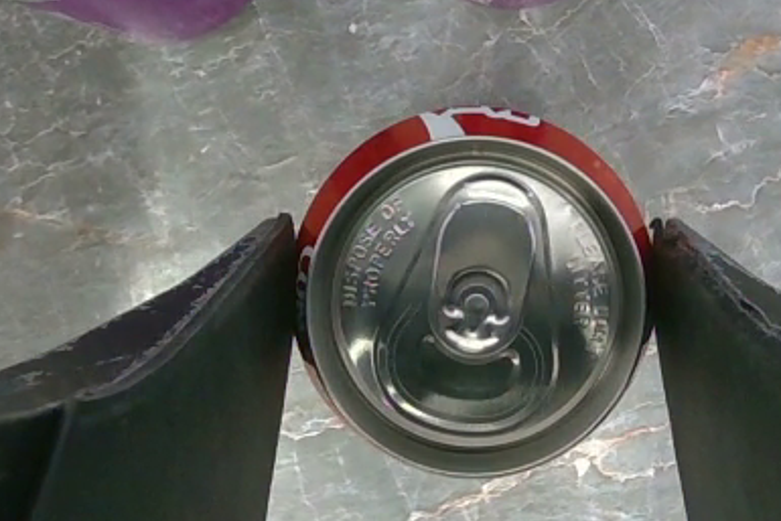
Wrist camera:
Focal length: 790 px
Question: will need to grip the Coke can near (475,329), how wide is it
Use millimetres. Roughly is fine.
Answer: ~55 mm

